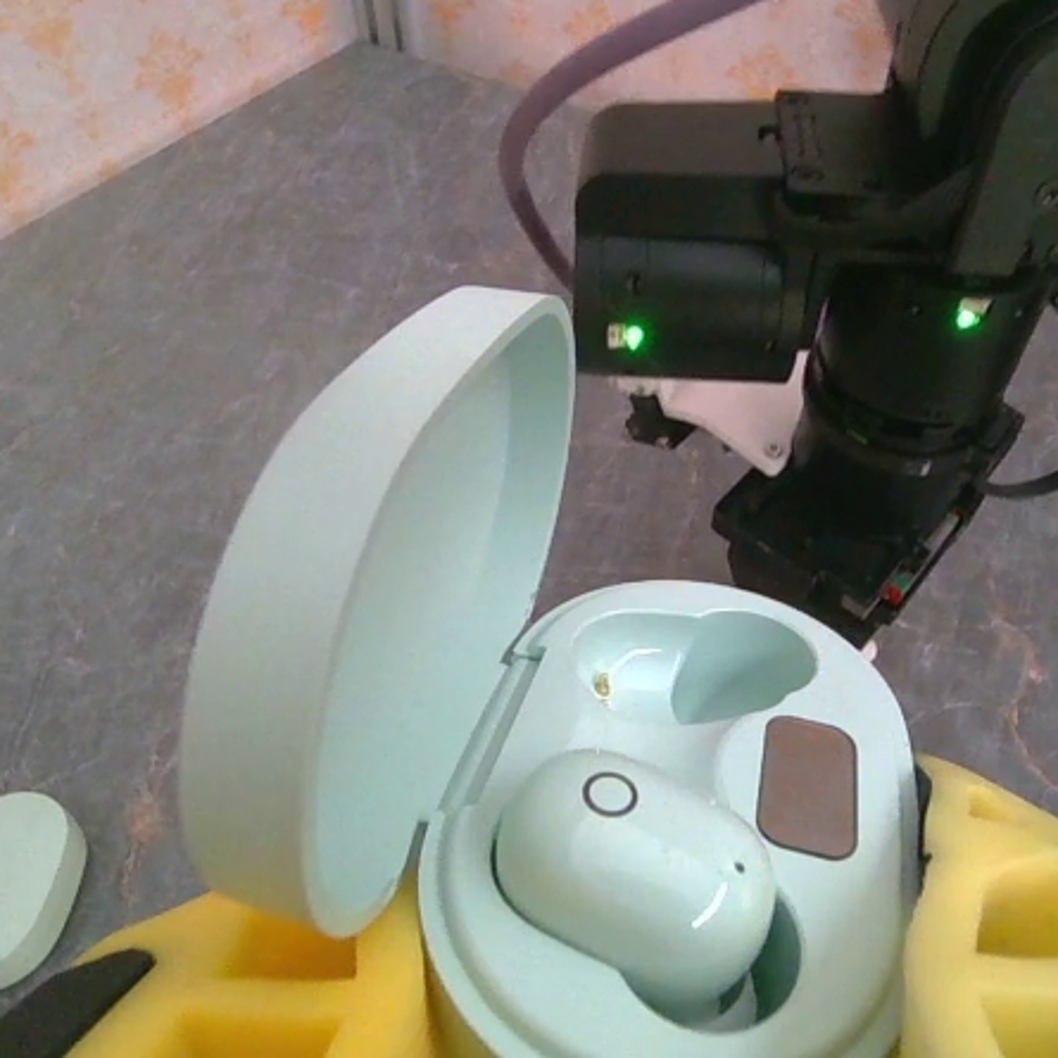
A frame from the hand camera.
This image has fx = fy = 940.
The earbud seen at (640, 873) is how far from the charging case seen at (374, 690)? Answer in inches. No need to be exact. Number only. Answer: 1
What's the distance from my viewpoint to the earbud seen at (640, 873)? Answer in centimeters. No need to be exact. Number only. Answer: 6
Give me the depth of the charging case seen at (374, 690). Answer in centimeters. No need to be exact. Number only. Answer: 8
